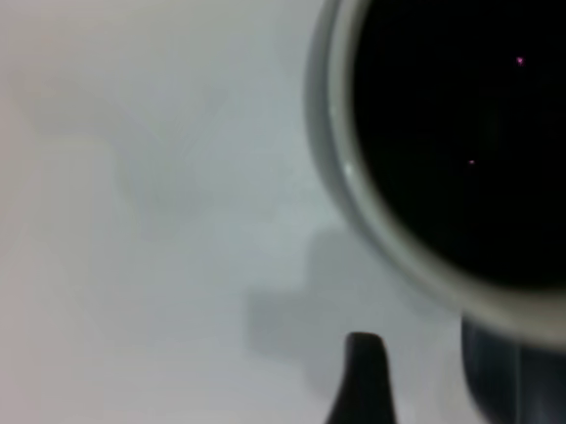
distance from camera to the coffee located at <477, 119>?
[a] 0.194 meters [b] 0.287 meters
a
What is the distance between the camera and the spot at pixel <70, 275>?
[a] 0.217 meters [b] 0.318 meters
a
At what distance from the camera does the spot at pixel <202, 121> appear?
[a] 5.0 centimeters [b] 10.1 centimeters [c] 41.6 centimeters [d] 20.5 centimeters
d
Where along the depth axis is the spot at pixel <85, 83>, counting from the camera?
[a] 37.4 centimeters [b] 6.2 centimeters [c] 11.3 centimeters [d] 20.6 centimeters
d
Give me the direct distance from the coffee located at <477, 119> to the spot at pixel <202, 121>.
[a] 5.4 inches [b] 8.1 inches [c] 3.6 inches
c
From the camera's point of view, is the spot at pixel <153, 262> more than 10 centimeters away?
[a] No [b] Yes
b
